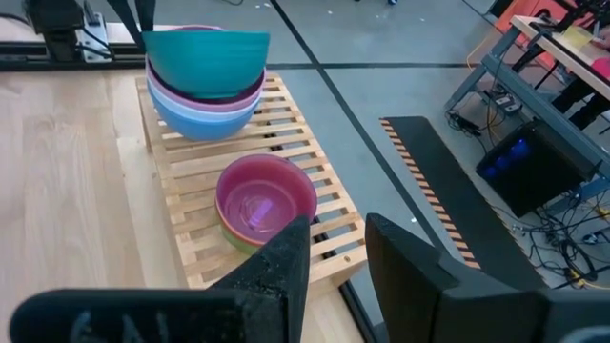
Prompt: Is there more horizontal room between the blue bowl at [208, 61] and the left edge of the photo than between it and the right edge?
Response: No.

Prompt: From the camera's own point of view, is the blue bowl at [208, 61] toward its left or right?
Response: Left.

